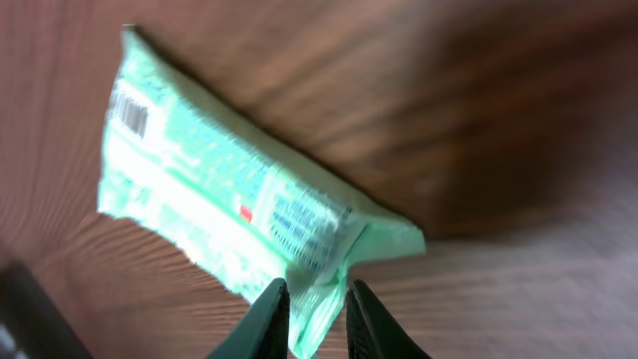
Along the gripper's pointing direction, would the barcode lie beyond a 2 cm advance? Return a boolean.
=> true
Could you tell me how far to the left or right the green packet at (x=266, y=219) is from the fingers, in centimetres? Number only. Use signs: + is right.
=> -1.6
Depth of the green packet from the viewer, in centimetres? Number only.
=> 10.6
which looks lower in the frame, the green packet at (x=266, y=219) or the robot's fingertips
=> the robot's fingertips
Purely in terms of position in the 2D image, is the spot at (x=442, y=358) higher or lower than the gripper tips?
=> lower
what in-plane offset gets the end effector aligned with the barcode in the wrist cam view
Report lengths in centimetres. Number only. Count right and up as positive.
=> (-7.1, +4.3)
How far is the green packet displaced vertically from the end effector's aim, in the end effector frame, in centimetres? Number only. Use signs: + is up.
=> +1.4
